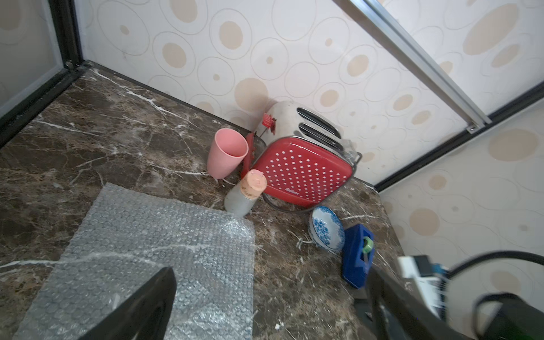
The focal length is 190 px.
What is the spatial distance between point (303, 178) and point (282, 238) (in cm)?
15.1

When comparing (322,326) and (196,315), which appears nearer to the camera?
(196,315)

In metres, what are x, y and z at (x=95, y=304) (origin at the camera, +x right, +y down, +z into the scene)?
(-0.241, 0.174, 0.263)

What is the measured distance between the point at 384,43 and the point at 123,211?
0.69m

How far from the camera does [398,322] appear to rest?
0.07 m

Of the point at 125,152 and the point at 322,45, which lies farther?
the point at 322,45

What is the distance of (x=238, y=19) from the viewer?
450 mm

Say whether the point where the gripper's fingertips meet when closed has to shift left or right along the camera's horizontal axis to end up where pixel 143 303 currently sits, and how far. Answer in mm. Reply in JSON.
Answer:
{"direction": "left", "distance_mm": 49}

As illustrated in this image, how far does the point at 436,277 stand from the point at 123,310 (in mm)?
411

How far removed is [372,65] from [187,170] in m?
0.57

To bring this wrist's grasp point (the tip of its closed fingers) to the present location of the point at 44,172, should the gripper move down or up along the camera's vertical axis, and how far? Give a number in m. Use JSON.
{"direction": "up", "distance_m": 0.047}

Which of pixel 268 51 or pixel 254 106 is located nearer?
pixel 268 51

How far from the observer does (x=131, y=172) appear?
15.00 inches

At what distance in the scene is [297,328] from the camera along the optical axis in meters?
0.38

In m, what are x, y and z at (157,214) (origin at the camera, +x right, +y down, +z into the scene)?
(-0.211, 0.080, 0.359)

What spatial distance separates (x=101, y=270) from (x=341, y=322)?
48.6 cm

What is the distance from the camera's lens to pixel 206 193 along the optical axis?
17.33 inches

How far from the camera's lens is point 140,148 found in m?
0.41

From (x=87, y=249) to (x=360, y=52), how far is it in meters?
0.70

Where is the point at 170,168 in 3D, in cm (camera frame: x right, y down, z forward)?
(-22.2, -0.2, 42.7)

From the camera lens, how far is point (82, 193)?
12.64 inches

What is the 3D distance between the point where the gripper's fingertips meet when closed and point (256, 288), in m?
0.34

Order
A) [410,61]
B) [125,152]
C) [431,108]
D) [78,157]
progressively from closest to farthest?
[78,157], [125,152], [410,61], [431,108]

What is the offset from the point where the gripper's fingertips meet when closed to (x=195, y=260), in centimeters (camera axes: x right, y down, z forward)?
(-13.9, 10.9, 25.9)

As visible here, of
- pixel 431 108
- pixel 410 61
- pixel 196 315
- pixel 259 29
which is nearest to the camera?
pixel 196 315

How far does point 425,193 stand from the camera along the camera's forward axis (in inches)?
31.35

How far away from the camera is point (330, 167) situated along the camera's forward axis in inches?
17.76
